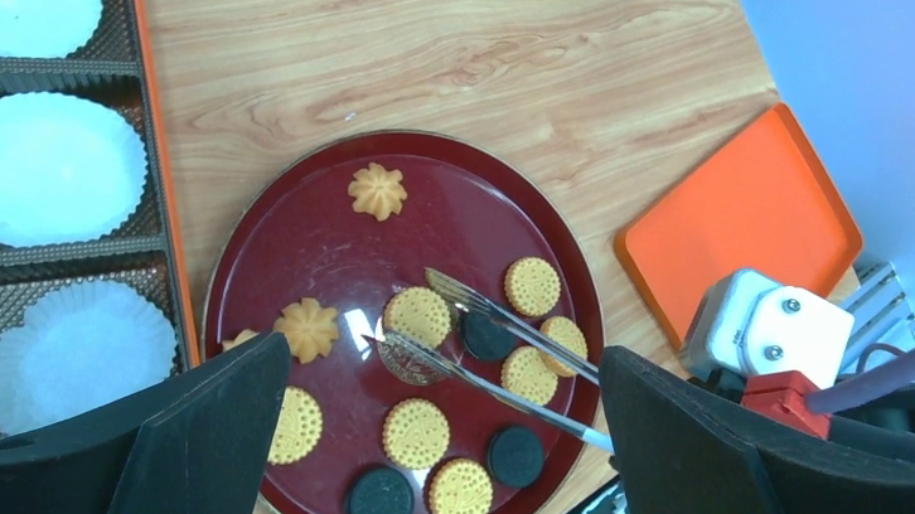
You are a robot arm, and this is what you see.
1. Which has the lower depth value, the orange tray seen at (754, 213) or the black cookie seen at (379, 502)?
I'd say the black cookie.
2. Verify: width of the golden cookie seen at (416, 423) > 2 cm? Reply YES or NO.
YES
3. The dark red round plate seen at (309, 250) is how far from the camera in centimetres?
Somewhere near 37.8 cm.
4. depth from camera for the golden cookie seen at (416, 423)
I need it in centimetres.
I'd estimate 37.9 cm.
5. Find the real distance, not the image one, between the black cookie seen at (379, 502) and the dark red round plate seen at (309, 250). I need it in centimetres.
Approximately 17.6 cm.
